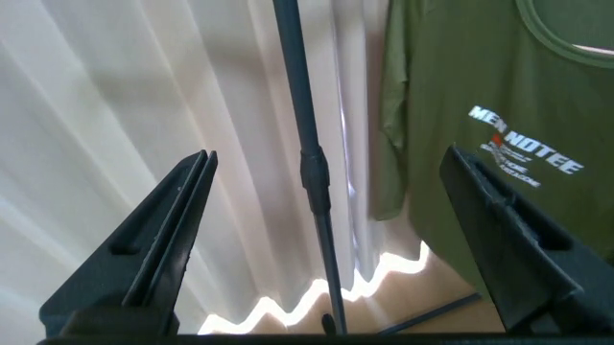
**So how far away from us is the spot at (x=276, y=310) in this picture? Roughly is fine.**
Approximately 92 centimetres.

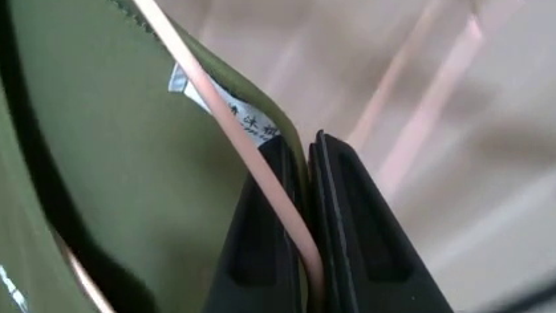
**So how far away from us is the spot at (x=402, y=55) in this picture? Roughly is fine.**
Approximately 47 centimetres.

